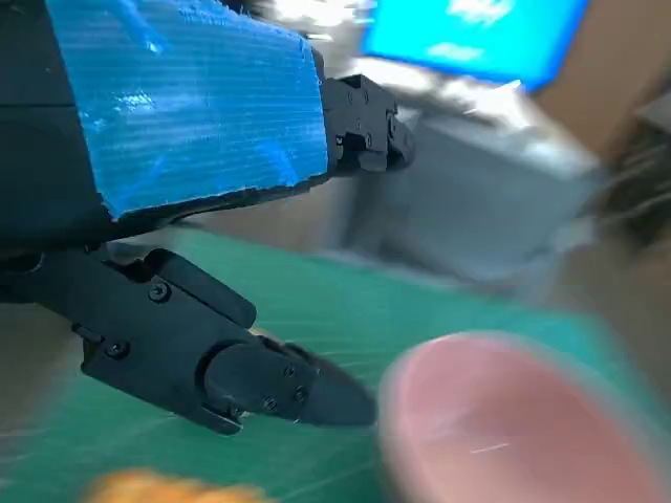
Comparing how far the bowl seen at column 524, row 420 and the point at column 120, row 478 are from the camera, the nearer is the point at column 120, row 478.
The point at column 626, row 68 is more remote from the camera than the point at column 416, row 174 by 85.4 inches.
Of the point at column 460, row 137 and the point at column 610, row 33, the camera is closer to the point at column 460, row 137.
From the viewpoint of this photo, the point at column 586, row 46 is 132.6 inches away.
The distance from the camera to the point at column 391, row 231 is 48.4 inches.
